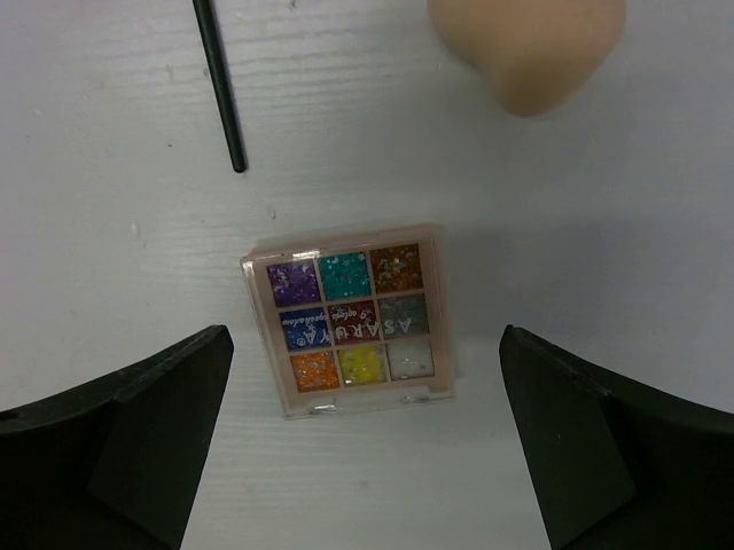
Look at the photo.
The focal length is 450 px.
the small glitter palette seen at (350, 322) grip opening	72 mm.
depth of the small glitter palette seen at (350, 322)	172 mm.
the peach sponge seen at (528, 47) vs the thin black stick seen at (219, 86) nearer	The peach sponge.
